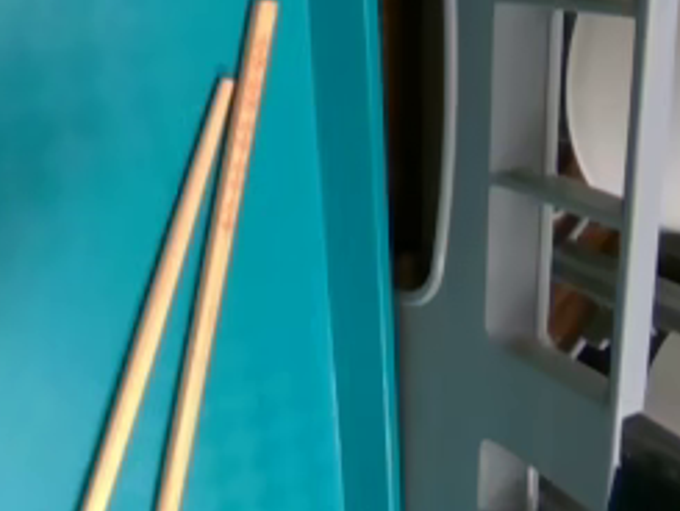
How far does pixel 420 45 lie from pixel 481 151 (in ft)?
0.128

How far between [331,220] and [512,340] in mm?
68

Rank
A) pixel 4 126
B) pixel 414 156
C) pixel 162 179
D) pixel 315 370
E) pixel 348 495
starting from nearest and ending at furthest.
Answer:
pixel 4 126, pixel 162 179, pixel 414 156, pixel 315 370, pixel 348 495

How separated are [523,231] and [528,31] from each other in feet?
0.192

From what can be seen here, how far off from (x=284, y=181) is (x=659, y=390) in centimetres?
16.5

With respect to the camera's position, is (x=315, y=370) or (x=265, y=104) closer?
(x=265, y=104)

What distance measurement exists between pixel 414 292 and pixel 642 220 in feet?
0.303

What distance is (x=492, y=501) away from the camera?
0.313 metres

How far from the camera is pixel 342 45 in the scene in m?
0.278

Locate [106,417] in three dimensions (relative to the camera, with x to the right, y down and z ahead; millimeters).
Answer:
(-76, 53, 289)

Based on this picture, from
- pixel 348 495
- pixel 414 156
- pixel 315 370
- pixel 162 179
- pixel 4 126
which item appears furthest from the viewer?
pixel 348 495

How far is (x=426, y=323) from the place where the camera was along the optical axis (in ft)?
1.023

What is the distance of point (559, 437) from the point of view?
0.276m

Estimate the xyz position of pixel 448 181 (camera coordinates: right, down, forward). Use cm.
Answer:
(3.2, -2.3, 28.3)

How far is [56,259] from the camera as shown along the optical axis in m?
0.262

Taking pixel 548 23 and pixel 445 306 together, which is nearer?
pixel 548 23

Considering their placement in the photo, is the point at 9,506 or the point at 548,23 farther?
the point at 9,506

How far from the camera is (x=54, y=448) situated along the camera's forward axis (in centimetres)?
28.3

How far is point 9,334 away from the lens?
0.262 meters

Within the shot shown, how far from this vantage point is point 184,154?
27.3 centimetres

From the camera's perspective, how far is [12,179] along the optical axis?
24.7cm

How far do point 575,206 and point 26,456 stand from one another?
17.9 centimetres

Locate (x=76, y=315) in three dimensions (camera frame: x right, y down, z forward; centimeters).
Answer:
(-8.1, 1.9, 27.2)
